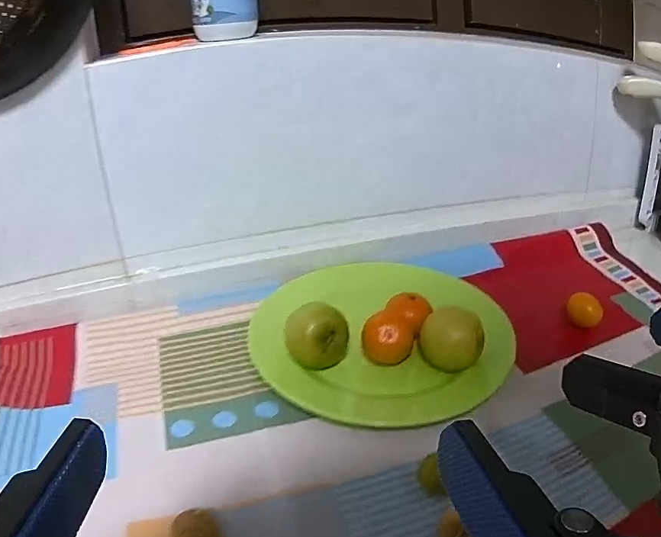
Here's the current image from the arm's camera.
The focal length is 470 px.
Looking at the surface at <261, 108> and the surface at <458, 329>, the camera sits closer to the surface at <458, 329>.
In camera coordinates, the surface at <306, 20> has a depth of 437 millimeters.
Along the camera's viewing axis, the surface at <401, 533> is 232 millimeters out.
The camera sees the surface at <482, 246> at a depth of 517 millimeters.
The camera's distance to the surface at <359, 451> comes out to 288 millimeters.
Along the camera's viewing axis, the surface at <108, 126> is 355 millimeters out.
